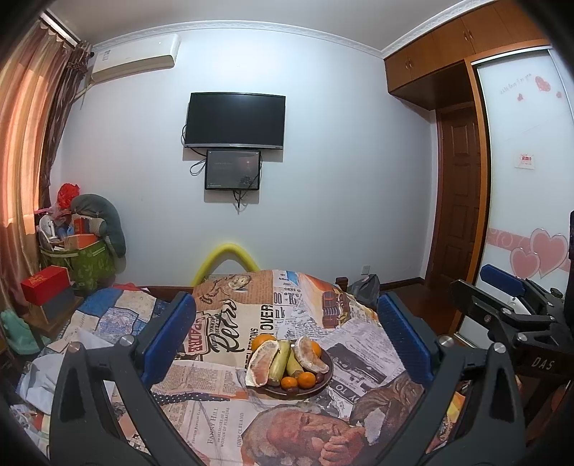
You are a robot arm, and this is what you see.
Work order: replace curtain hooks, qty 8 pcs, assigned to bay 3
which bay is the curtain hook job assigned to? It's assigned to bay 3.
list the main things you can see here There's a plate of fruit on a printed cloth, a wall-mounted screen, an air conditioner, curtains, a door and cluttered items on the left.
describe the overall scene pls An indoor room with pale walls, seen past black and blue gripper fingers. A plate of fruit sits on a cloth with newspaper-style print. There are curtains and a pile of belongings on the left, and dark woodwork with heart decorations nearby on the right.
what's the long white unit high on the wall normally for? Cooling the room's air.
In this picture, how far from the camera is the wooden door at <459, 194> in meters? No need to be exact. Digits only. 1.7
